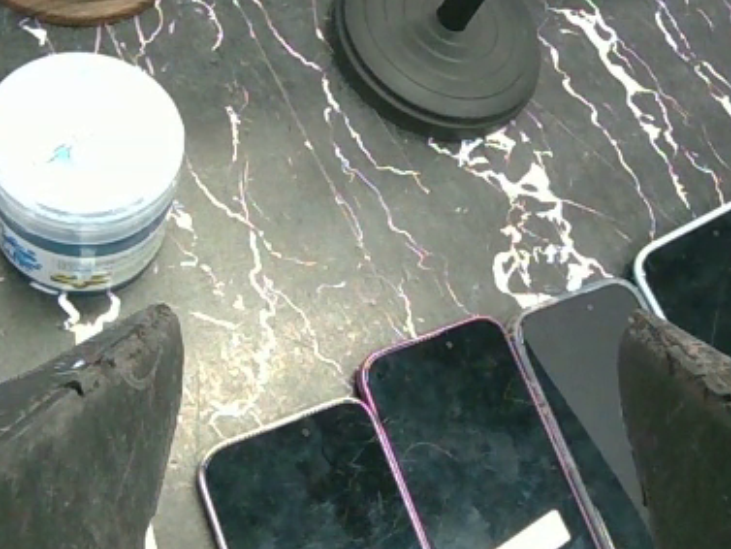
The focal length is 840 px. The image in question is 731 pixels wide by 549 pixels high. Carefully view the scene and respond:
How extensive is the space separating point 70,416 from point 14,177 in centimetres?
18.6

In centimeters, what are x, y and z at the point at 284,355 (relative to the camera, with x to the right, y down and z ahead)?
(-3.2, 3.3, 34.6)

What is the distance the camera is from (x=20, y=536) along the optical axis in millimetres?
92

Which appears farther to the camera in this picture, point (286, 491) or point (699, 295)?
point (699, 295)

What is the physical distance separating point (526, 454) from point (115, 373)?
26.3 centimetres

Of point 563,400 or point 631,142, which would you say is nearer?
point 563,400

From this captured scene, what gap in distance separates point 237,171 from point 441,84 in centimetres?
10.8

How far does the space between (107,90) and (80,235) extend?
5.0 centimetres

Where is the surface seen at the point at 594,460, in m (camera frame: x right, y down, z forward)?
(0.099, 0.080, 0.361)

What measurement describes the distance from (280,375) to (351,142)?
11.7 cm

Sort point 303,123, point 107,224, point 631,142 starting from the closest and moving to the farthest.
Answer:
point 107,224, point 303,123, point 631,142

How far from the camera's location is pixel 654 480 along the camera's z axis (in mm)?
128

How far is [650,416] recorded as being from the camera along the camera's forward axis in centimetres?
12.9

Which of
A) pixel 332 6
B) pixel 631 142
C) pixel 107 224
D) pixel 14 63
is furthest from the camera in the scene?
pixel 631 142

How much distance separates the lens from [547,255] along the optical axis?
15.87 inches

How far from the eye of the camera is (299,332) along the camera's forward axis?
13.85 inches

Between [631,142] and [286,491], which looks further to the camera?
[631,142]

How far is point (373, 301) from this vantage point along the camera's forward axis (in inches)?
14.43

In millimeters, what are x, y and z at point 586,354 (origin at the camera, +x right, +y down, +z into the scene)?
(100, 36, 377)

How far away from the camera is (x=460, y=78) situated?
403mm

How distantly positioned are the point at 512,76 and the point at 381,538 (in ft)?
0.75

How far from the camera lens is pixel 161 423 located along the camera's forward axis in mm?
142

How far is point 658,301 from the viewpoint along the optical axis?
15.80 inches
